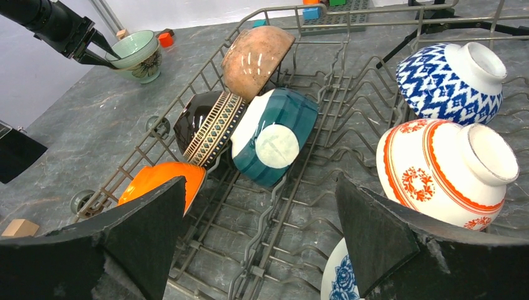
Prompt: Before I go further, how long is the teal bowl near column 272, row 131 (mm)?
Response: 101 mm

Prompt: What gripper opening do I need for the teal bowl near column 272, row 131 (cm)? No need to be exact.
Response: 7 cm

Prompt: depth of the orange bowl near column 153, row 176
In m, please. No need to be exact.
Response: 0.27 m

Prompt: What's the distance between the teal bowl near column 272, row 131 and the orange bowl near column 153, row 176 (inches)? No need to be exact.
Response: 5 in

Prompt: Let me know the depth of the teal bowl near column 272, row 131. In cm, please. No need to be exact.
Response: 25 cm

